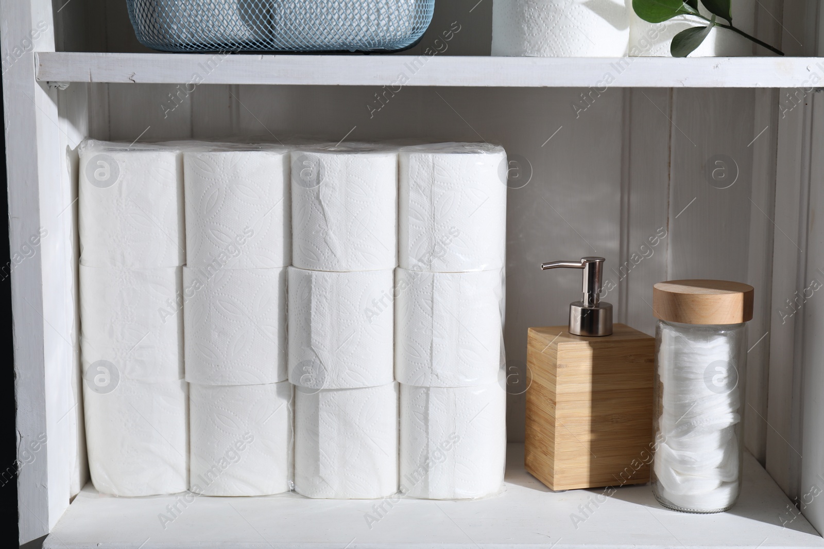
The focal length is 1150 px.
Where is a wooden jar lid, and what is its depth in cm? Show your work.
Pixel: (703, 301)
Endpoints: (653, 300), (752, 303)
Size in the image = sqrt((752 - 653)**2 + (303 - 300)**2) = 99 px
Physical size ~ 7.3 cm
Distance = focal length * physical size / size in the image = 1150 * 7.3 / 99 = 84.8 cm
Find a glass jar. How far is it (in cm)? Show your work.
Pixel: (700, 392)
Endpoints: (696, 511), (703, 281)
Size in the image = sqrt((703 - 696)**2 + (511 - 281)**2) = 230 px
Physical size ~ 17.3 cm
Distance = focal length * physical size / size in the image = 1150 * 17.3 / 230 = 86.5 cm
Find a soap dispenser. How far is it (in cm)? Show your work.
Pixel: (588, 395)
Endpoints: (588, 257), (588, 487)
Size in the image = 487 - 257 = 230 px
Physical size ~ 18.2 cm
Distance = focal length * physical size / size in the image = 1150 * 18.2 / 230 = 91.0 cm
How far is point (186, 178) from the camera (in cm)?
85.4
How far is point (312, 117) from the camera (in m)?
0.974
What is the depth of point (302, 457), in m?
0.885
